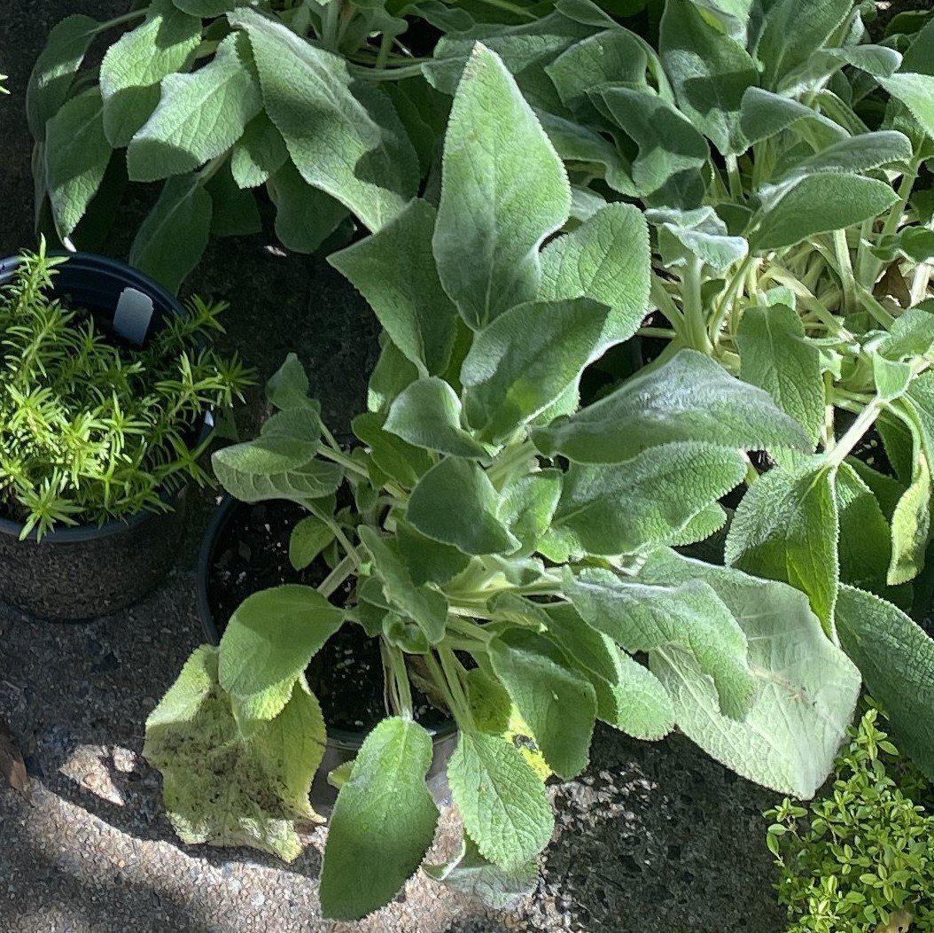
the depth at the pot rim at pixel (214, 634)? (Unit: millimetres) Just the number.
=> 1006
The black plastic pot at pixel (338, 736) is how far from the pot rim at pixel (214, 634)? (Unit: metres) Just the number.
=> 0.089
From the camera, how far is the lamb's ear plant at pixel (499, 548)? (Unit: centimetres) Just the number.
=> 81.4
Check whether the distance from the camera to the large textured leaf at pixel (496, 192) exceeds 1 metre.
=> no
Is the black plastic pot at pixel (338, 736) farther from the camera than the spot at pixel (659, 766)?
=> no
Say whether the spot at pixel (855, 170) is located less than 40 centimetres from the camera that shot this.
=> no
